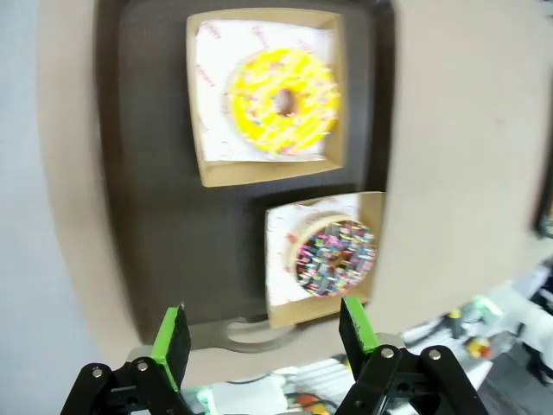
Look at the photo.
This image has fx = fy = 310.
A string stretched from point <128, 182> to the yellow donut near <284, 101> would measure 164 mm.
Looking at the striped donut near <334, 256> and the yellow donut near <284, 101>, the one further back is the striped donut.
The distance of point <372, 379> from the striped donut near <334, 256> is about 241 mm.
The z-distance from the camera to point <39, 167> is 244 mm.
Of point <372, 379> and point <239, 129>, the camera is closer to point <372, 379>.
